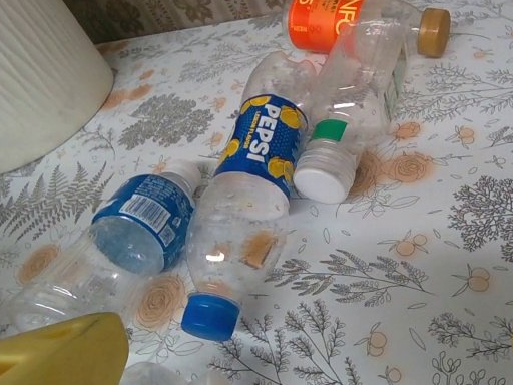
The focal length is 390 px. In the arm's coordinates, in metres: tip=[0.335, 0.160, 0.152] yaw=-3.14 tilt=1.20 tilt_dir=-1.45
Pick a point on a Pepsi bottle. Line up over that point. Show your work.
Pepsi bottle: at (254, 155)
Going straight down, the gripper lands: below the image
Gap right in the image ≈ -0.065 m
Gap up in the image ≈ 0.153 m
Image right, in the arm's axes = (cos(yaw), sin(yaw)) = (cos(-3.14), sin(-3.14)) = (-1.000, -0.002)
Image up, in the arm's axes = (-sin(yaw), cos(yaw)) = (0.002, -1.000)
Move = gap right × image right + gap up × image up = -0.065 × (-1.000, -0.002) + 0.153 × (0.002, -1.000) = (0.065, -0.153) m
Target = tip + move = (0.335, 0.160) + (0.065, -0.153) = (0.400, 0.007) m
Distance to move = √(0.065² + (-0.153)²) = 0.166 m
Lined up before moving (within 0.02 m)? 0.166 ≥ 0.02, so no
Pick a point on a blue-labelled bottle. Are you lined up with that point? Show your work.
Blue-labelled bottle: at (132, 225)
Going straight down, the gripper lands: below the image
Gap right in the image ≈ -0.148 m
Gap up in the image ≈ 0.115 m
Image right, in the arm's axes = (cos(yaw), sin(yaw)) = (cos(-3.14), sin(-3.14)) = (-1.000, -0.002)
Image up, in the arm's axes = (-sin(yaw), cos(yaw)) = (0.002, -1.000)
Move = gap right × image right + gap up × image up = -0.148 × (-1.000, -0.002) + 0.115 × (0.002, -1.000) = (0.148, -0.115) m
Target = tip + move = (0.335, 0.160) + (0.148, -0.115) = (0.483, 0.045) m
Distance to move = √(0.148² + (-0.115)²) = 0.187 m
Lined up (within 0.02 m)? 0.187 ≥ 0.02, so no
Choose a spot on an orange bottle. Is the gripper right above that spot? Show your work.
Orange bottle: at (333, 18)
Going straight down, the gripper lands: below the image
Gap right in the image ≈ -0.003 m
Gap up in the image ≈ 0.318 m
Image right, in the arm's axes = (cos(yaw), sin(yaw)) = (cos(-3.14), sin(-3.14)) = (-1.000, -0.002)
Image up, in the arm's axes = (-sin(yaw), cos(yaw)) = (0.002, -1.000)
Move = gap right × image right + gap up × image up = -0.003 × (-1.000, -0.002) + 0.318 × (0.002, -1.000) = (0.004, -0.318) m
Target = tip + move = (0.335, 0.160) + (0.004, -0.318) = (0.339, -0.158) m
Distance to move = √(0.004² + (-0.318)²) = 0.318 m
Lined up (within 0.02 m)? 0.318 ≥ 0.02, so no
